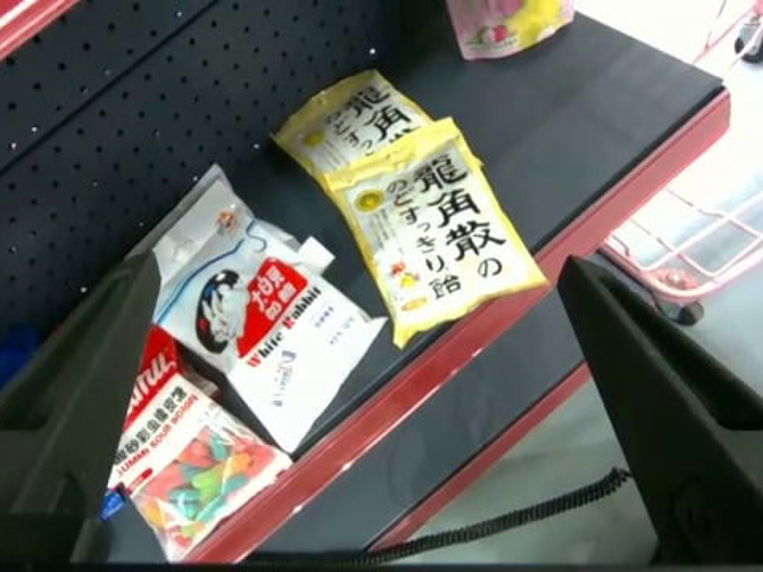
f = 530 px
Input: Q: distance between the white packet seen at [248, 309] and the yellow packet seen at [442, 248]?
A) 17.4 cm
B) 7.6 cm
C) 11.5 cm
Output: A
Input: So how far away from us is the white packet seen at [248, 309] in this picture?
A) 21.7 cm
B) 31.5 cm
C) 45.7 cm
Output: C
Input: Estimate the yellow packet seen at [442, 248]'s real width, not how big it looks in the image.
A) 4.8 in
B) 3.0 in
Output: A
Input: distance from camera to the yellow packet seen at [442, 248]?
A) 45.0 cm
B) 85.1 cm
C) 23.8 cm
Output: A
